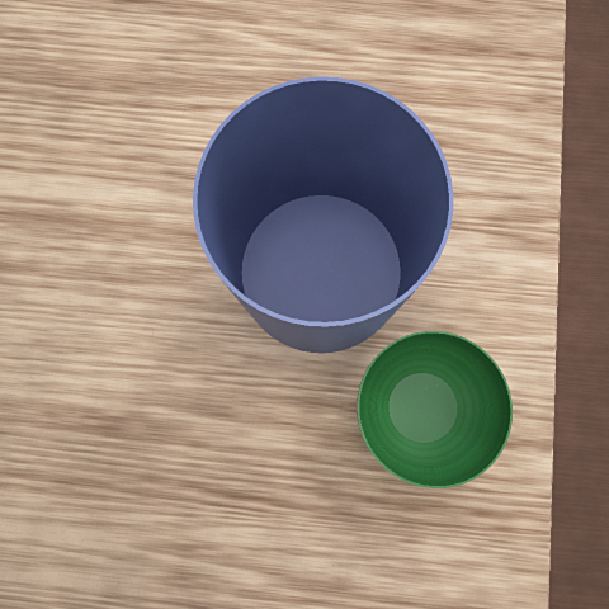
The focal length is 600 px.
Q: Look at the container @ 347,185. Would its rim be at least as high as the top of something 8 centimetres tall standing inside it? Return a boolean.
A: true
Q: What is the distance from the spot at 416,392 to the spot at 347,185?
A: ~15 centimetres
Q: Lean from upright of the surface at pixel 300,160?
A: ~1°
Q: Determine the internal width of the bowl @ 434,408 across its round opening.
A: ~10 centimetres
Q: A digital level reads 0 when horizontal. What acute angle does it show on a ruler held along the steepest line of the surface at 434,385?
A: ~0°
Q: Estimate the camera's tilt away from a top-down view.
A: ~9°
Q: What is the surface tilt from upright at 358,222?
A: ~90°
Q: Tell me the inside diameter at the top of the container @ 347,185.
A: ~12 centimetres
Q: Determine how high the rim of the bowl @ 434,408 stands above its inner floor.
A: ~4 centimetres
